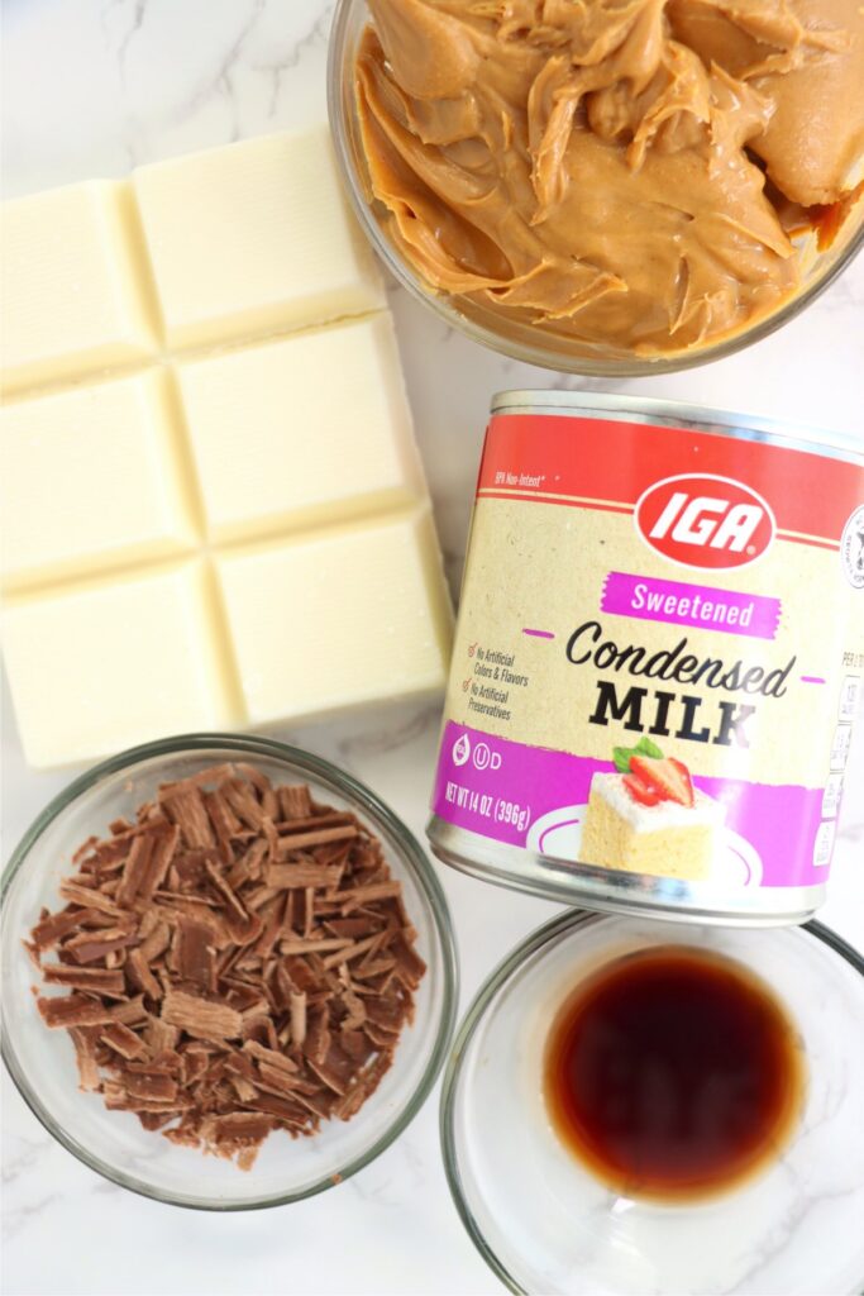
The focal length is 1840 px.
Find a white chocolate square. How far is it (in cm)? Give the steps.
Location: (253, 238)
Edge pixels: (144, 225), (372, 257)
Size in the image = sqrt((372 - 144)**2 + (257 - 225)**2) = 230 px
Actual size ~ 4.5 cm
Distance from the camera = focal length * actual size / size in the image = 1840 * 4.5 / 230 = 36.0 cm
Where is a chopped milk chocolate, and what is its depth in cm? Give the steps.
Location: (232, 962)
Edge pixels: (220, 1152), (239, 763)
Size in the image = sqrt((239 - 220)**2 + (1152 - 763)**2) = 389 px
Actual size ~ 7.6 cm
Distance from the camera = focal length * actual size / size in the image = 1840 * 7.6 / 389 = 35.9 cm
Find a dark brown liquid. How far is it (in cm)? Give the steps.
Location: (673, 1075)
Edge pixels: (547, 1062), (801, 1087)
Size in the image = sqrt((801 - 547)**2 + (1087 - 1062)**2) = 255 px
Actual size ~ 5.1 cm
Distance from the camera = focal length * actual size / size in the image = 1840 * 5.1 / 255 = 36.8 cm
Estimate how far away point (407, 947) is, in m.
0.37
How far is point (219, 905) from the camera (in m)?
0.36
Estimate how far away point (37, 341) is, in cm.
36.4
